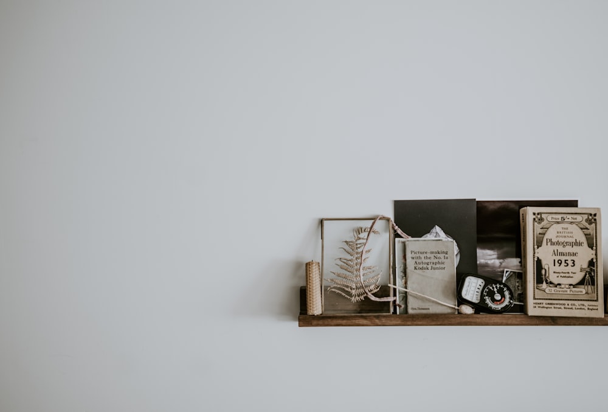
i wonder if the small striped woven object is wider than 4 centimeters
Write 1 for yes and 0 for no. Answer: 0
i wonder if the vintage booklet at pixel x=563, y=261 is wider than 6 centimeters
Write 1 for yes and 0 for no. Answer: 1
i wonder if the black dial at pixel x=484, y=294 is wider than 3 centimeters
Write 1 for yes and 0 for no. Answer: 1
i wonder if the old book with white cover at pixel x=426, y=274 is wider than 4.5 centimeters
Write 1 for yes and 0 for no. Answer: 1
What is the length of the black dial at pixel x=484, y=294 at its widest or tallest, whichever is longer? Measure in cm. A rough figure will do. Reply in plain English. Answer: I make the black dial at pixel x=484, y=294 about 10 centimeters.
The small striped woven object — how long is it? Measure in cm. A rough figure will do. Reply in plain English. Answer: It comes to about 9 centimeters.
